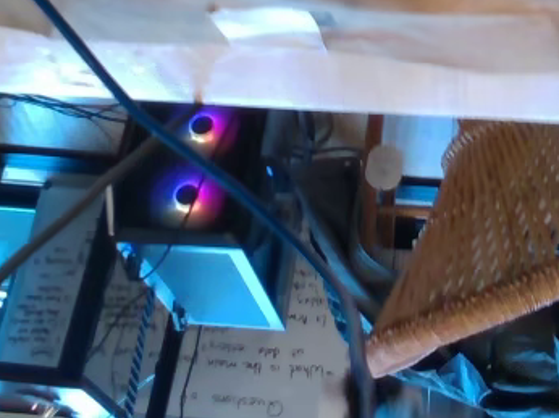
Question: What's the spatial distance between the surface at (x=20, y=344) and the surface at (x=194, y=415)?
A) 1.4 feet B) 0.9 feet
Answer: A) 1.4 feet

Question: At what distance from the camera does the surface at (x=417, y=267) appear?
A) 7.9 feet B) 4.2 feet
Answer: B) 4.2 feet

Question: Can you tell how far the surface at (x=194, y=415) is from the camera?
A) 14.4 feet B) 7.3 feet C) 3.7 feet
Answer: B) 7.3 feet

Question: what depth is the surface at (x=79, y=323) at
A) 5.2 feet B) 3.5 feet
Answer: A) 5.2 feet

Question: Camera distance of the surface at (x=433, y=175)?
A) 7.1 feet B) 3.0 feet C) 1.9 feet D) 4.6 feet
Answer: A) 7.1 feet

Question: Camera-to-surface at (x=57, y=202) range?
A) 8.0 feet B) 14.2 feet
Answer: A) 8.0 feet

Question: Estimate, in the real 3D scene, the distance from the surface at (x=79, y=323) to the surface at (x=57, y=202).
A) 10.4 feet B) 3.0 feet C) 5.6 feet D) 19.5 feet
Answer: B) 3.0 feet

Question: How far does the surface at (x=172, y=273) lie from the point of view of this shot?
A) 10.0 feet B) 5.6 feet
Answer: B) 5.6 feet

